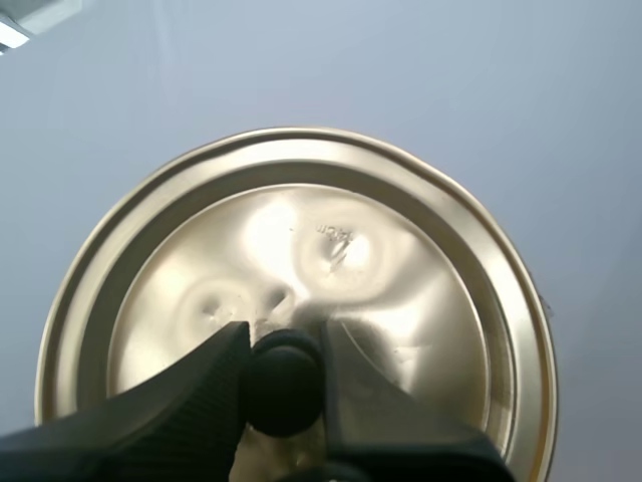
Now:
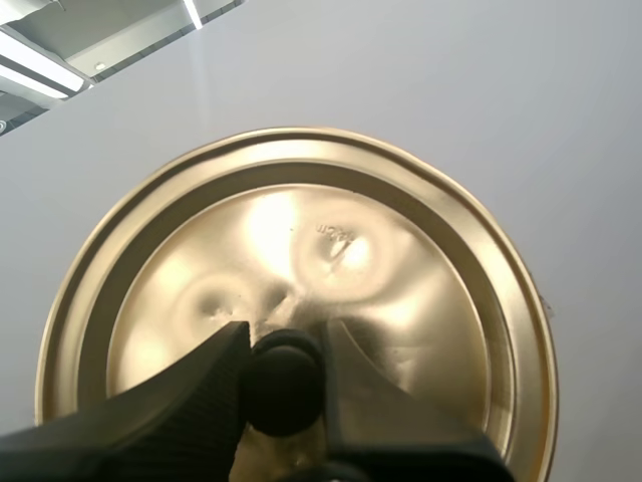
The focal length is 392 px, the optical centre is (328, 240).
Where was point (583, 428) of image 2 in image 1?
hidden
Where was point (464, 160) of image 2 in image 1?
[430, 106]
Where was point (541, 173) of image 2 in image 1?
[507, 120]
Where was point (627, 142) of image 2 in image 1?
[593, 88]
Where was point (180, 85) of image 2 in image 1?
[120, 22]
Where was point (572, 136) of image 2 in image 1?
[539, 81]
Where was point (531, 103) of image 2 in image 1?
[498, 46]
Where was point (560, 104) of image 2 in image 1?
[528, 47]
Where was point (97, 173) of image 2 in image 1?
[30, 121]
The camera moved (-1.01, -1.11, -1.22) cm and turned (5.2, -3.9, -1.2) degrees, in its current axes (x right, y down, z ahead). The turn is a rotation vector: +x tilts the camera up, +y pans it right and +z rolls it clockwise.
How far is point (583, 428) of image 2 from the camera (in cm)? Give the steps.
In image 1: hidden, so can't triangulate
Estimated depth ≈ 41.6 cm
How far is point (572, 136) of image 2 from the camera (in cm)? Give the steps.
In image 1: (539, 81)
Lens distortion: small
With the camera's turn undone = (539, 81) rotated by (-5.2, 3.9, 1.2) degrees = (570, 120)
Parallax in y = 120 - 136 = -16 px
Pixels from centre = 120 - 240 = -120 px
Depth = (focal length × move down - pixels from centre × move ahead) / parallax = (392 × (-1.11) - (-120) × (-1.22)) / (-16) = (-435.12 - 146.4) / (-16) = -581.52 / (-16) = 36.3 cm
